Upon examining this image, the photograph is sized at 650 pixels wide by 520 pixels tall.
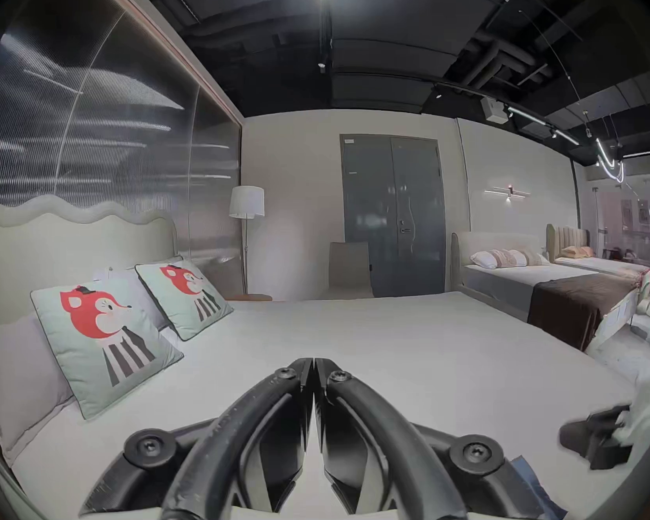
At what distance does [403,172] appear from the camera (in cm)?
279.5

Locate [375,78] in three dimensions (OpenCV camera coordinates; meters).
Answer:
(0.608, -2.143, 2.025)

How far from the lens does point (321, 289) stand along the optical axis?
9.527 ft

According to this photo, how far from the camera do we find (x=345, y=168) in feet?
9.154

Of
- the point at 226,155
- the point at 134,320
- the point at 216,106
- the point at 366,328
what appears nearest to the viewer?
the point at 134,320

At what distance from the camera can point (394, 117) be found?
106.77 inches

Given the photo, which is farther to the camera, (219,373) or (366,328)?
(366,328)

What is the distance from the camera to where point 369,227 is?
2.862 m

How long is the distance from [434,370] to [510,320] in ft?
1.918

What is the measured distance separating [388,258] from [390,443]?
2971mm

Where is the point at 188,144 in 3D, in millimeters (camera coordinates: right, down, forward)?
(-1201, -1037, 1570)

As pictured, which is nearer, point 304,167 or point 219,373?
point 219,373

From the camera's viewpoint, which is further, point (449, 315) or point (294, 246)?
point (294, 246)

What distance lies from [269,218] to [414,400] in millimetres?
2710

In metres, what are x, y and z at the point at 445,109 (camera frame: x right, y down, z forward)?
(1.915, -2.393, 2.684)

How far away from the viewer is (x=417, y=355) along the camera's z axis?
24.85 inches

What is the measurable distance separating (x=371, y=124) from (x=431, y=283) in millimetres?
2401

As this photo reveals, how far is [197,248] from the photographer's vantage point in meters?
1.794

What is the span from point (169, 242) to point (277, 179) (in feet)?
6.034

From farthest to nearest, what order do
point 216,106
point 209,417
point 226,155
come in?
point 226,155
point 216,106
point 209,417

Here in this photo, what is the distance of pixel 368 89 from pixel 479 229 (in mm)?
2493

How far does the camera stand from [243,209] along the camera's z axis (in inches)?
81.60

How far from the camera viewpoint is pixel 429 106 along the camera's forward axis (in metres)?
2.684
